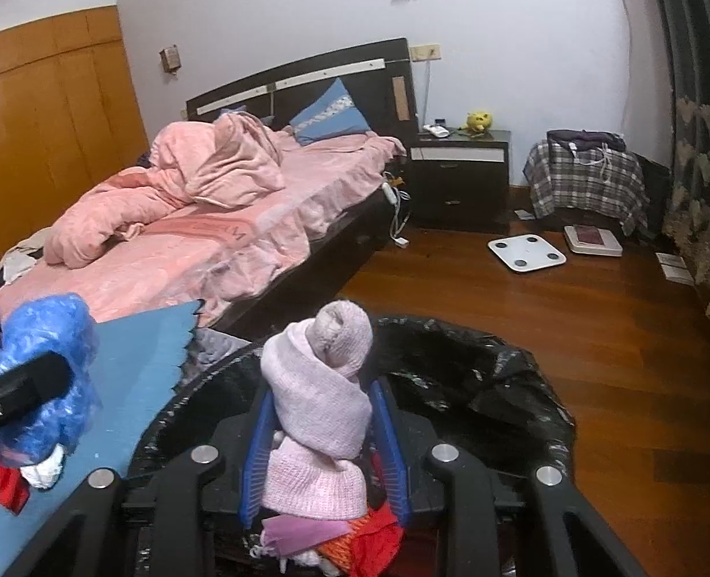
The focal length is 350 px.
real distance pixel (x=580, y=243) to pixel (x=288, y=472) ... 1.683 meters
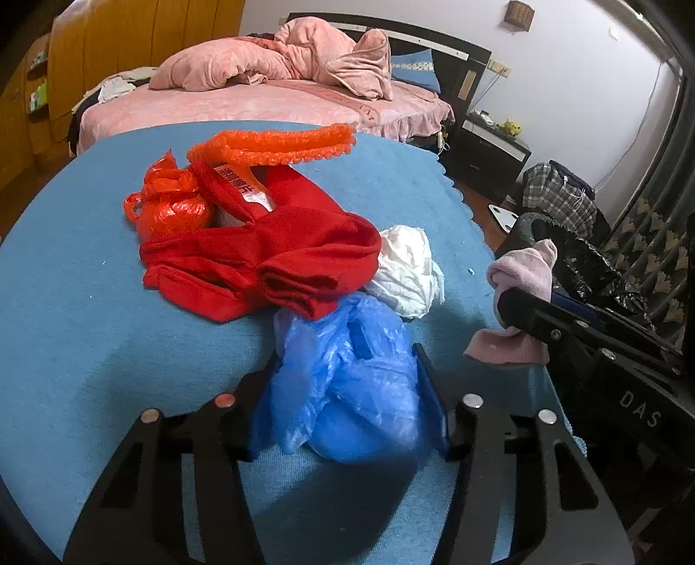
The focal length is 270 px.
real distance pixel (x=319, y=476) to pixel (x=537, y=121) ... 2.256 meters
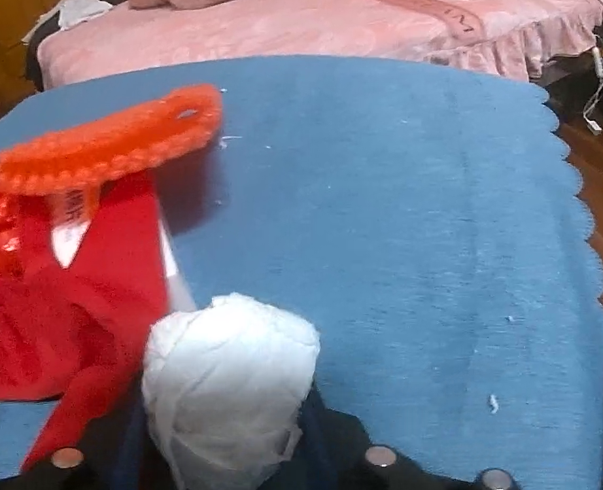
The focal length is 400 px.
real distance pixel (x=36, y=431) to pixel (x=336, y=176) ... 0.181 meters
